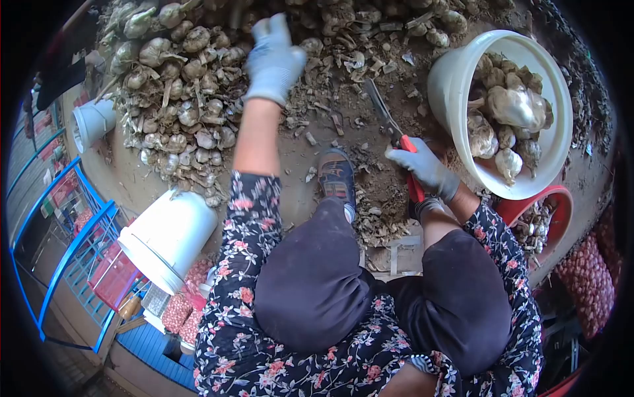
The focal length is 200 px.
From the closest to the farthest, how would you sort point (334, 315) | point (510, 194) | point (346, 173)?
point (334, 315) → point (510, 194) → point (346, 173)

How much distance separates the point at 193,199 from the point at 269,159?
1.865ft

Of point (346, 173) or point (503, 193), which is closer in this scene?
point (503, 193)

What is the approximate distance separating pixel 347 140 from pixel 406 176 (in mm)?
194

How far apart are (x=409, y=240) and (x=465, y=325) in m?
0.49

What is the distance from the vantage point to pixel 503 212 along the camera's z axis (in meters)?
0.38

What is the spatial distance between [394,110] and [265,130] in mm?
302

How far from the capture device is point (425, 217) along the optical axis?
39.4 centimetres

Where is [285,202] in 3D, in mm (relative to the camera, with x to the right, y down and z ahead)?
(-105, -11, 653)

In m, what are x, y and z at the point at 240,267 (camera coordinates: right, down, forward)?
(-0.087, 0.070, 0.212)

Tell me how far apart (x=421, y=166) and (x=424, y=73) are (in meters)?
0.23

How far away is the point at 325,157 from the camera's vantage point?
472 mm

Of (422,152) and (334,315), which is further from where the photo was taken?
(422,152)

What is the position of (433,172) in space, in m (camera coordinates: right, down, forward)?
(0.177, -0.050, 0.273)

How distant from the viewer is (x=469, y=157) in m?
0.20

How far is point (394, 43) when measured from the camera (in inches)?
11.61

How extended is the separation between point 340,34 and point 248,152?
31.4 cm

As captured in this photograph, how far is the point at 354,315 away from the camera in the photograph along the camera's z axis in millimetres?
194

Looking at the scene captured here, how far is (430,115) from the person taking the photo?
0.37 metres

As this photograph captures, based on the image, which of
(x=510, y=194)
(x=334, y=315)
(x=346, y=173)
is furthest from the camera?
(x=346, y=173)

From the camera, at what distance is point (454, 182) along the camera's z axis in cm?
26.1

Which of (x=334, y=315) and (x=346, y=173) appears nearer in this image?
(x=334, y=315)

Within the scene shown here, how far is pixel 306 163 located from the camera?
1.762ft
